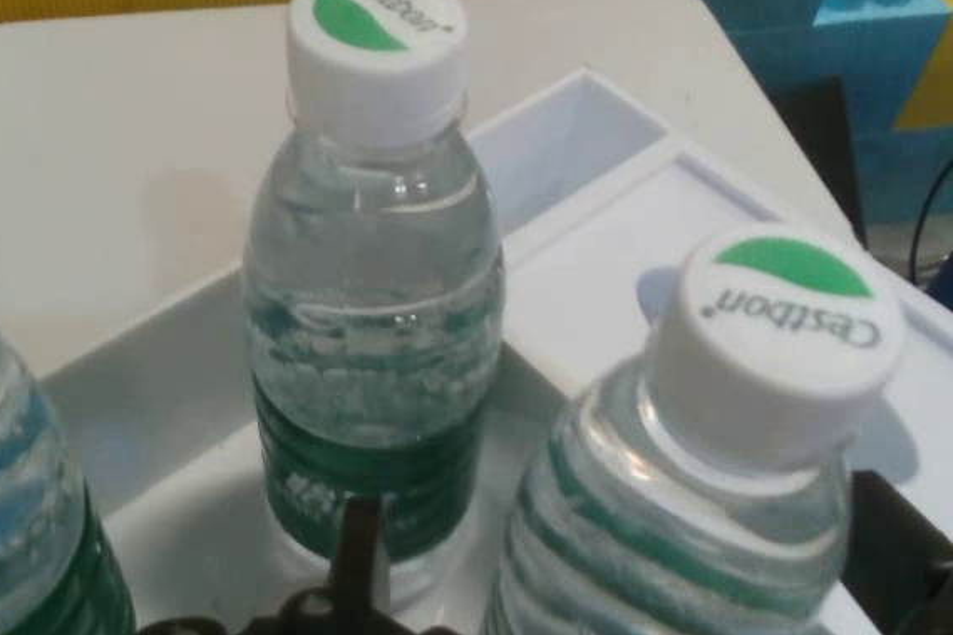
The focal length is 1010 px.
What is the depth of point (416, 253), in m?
0.197
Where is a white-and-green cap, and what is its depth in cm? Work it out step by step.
Location: (374, 30)
Edge pixels: (288, 56), (461, 56)
Span in the image = 461 - 288 = 173 px
Real span ≈ 3.0 cm
Depth = focal length × real span / span in the image = 1010 × 3.0 / 173 = 17.5 cm
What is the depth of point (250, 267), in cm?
21.2
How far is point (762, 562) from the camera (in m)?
0.159
